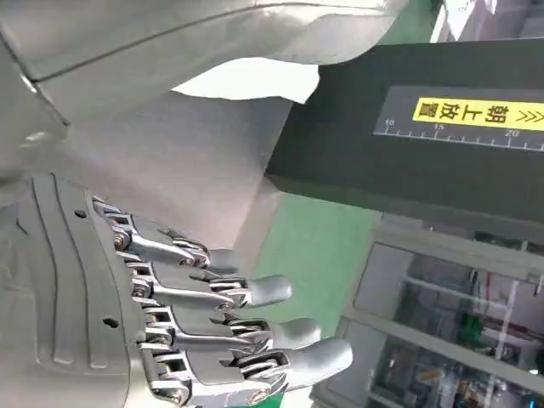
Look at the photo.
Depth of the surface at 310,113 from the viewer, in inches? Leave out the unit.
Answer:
13
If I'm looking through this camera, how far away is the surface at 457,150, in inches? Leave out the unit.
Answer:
10
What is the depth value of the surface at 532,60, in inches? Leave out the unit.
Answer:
10
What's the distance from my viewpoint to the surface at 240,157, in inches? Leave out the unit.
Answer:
12
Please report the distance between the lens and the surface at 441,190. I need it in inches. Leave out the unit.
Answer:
10
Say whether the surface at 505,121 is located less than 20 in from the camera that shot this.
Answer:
Yes
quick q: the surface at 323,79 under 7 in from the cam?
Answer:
No
